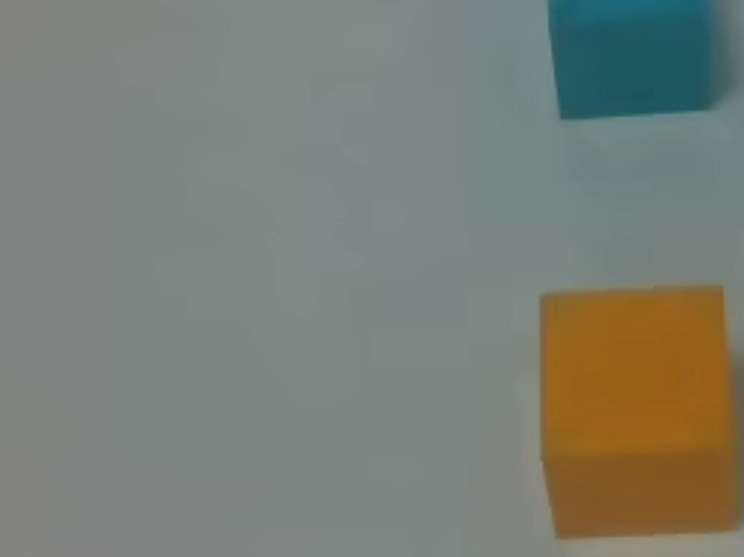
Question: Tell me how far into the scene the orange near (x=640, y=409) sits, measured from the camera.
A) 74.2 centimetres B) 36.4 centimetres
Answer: B) 36.4 centimetres

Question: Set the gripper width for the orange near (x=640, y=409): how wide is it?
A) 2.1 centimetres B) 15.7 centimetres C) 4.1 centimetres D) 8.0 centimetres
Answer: C) 4.1 centimetres

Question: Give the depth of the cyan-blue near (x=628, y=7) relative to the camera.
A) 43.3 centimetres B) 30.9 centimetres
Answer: A) 43.3 centimetres

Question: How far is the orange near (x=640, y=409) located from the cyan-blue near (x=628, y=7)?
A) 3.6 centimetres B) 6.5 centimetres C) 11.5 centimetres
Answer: C) 11.5 centimetres

